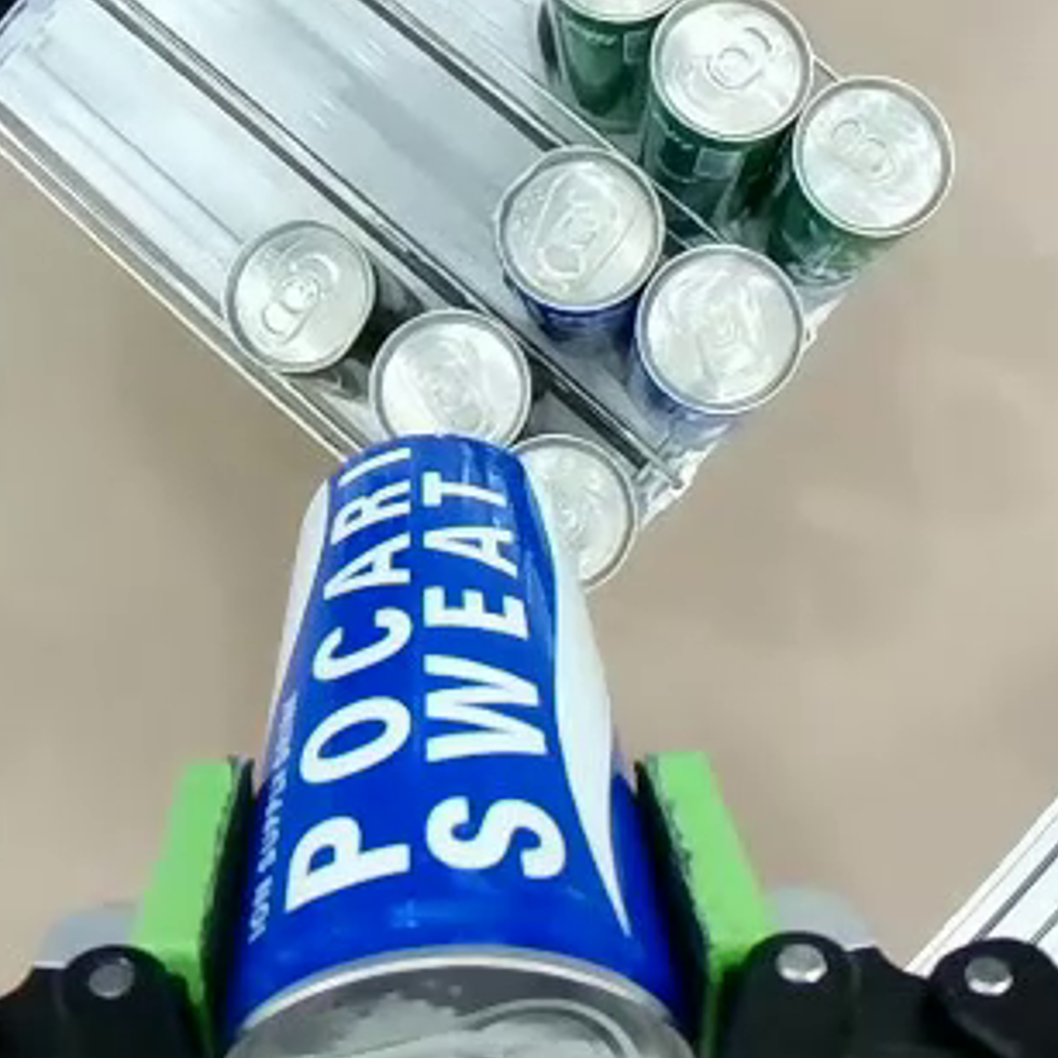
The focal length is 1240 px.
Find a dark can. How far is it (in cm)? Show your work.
Position in the image: (735, 60)
Edge pixels: (653, 67), (785, 135)
Apparent span = √((785 - 653)² + (135 - 67)²) = 148 px
Real span ≈ 4.7 cm
Distance = focal length · real span / apparent span = 1240 · 4.7 / 148 = 39.4 cm
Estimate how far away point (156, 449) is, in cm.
53.5
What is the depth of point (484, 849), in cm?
11.6
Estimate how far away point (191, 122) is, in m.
0.537
